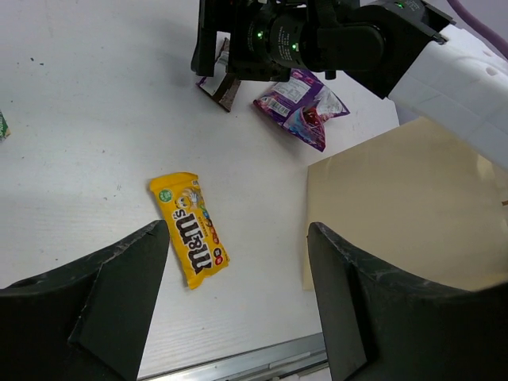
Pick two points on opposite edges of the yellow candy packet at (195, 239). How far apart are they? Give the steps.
True size ≈ 13.2 cm
Opposite edges: (170, 175), (210, 275)
Size in the image = sqrt((210 - 170)^2 + (275 - 175)^2) = 108 px
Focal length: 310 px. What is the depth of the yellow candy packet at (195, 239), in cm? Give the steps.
Depth = focal length * true size / size in the image = 310 * 13.2 / 108 = 37.9 cm
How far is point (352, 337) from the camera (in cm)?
8.6
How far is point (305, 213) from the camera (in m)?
0.506
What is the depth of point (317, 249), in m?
0.129
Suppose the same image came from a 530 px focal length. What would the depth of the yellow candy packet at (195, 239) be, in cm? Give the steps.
Depth = focal length * true size / size in the image = 530 * 13.2 / 108 = 64.8 cm
